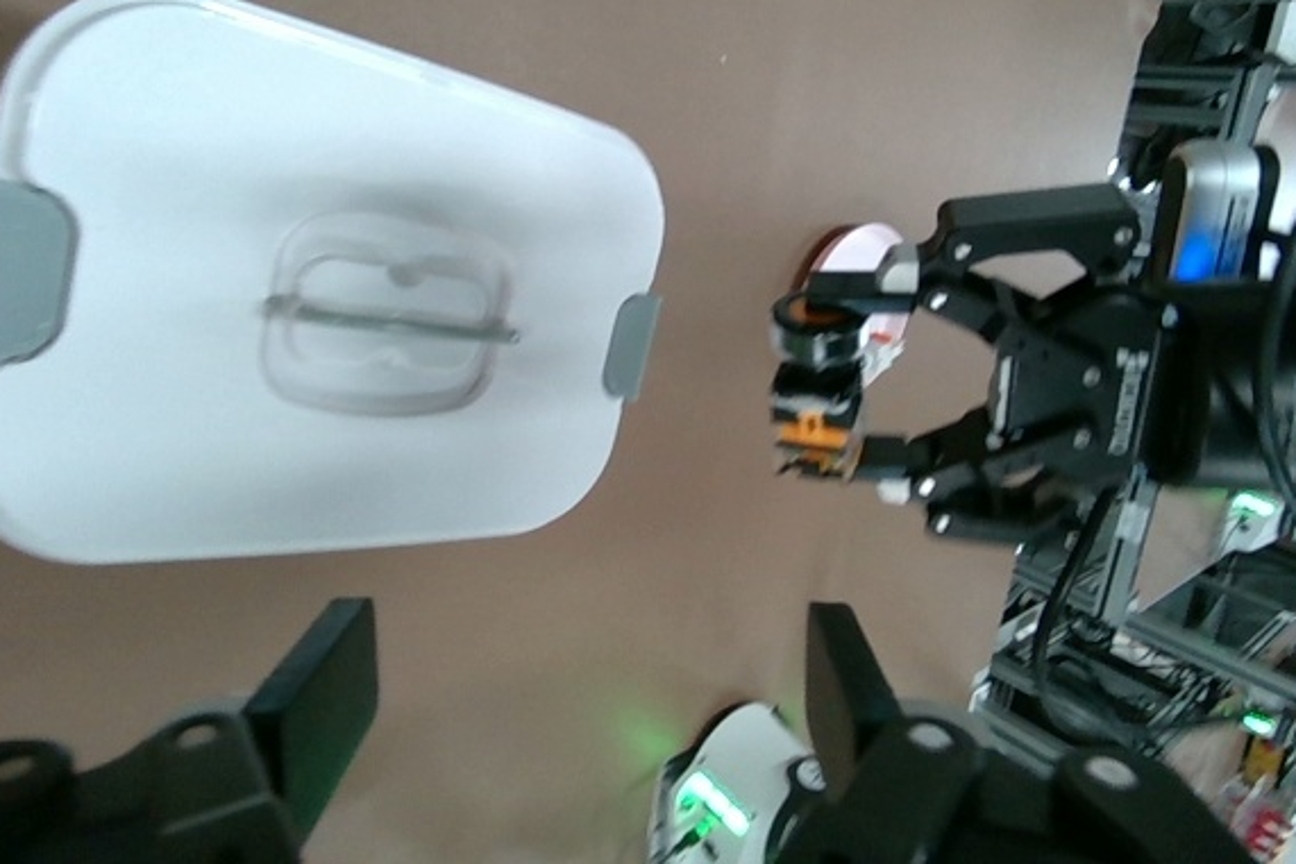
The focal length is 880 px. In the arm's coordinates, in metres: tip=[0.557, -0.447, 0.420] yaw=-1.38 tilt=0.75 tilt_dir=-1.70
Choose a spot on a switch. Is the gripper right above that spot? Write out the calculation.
Switch: pixel (820, 388)
Going straight down, the gripper lands at: (182, 342)
Error right in the picture: about 0.171 m
Error up in the picture: about -0.013 m
Picture right, in the arm's axes = (cos(yaw), sin(yaw)) = (cos(-1.38), sin(-1.38)) = (0.190, -0.982)
Picture up, in the arm's axes = (-sin(yaw), cos(yaw)) = (0.982, 0.190)
Move = error right * picture right + error up * picture up = 0.171 * (0.190, -0.982) + (-0.013) * (0.982, 0.190) = (0.020, -0.170) m
Goal = tip + move = (0.557, -0.447) + (0.020, -0.170) = (0.577, -0.617) m
Length of the move = sqrt(0.020^2 + (-0.170)^2) = 0.171 m
Lined up (within 0.02 m)? 0.171 >= 0.02, so no
